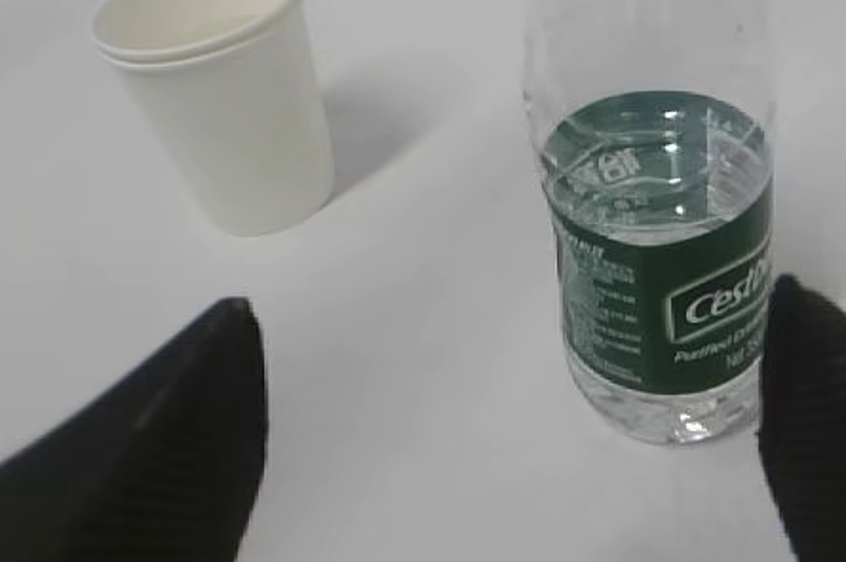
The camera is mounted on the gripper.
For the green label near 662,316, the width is 51 millimetres.
